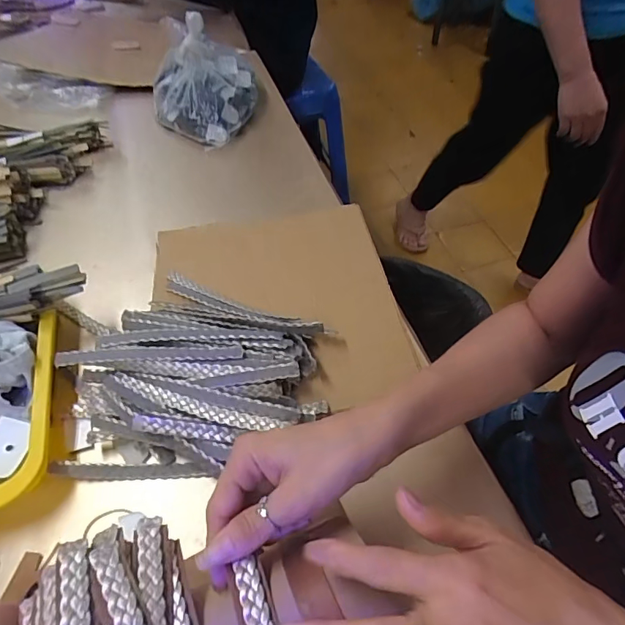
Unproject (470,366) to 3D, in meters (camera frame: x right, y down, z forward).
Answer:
(0.119, 0.040, 0.338)

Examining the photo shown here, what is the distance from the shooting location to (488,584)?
8.06 inches

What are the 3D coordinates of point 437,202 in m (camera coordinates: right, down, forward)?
(0.396, -0.349, 1.434)

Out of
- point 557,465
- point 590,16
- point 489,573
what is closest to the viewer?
point 489,573

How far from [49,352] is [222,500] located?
0.258 m

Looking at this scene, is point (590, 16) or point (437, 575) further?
point (590, 16)

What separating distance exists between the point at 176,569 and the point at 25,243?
483 mm

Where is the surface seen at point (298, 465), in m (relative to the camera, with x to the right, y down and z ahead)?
(-0.008, 0.090, 0.268)

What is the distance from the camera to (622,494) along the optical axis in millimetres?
261

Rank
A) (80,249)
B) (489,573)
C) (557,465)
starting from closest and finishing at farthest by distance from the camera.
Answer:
(489,573)
(557,465)
(80,249)

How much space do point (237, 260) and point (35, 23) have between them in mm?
798

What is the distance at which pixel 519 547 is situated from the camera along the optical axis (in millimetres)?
231

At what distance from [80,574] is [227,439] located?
0.160 meters

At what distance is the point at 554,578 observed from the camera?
220mm

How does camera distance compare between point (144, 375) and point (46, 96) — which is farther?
point (46, 96)

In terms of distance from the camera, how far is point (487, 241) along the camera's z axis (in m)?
1.544

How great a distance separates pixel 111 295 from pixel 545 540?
0.511 m

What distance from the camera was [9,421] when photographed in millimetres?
424

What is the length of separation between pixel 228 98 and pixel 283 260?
11.24 inches

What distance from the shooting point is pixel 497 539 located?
0.234 meters

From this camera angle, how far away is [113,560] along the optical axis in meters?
0.254

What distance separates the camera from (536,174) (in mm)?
1465
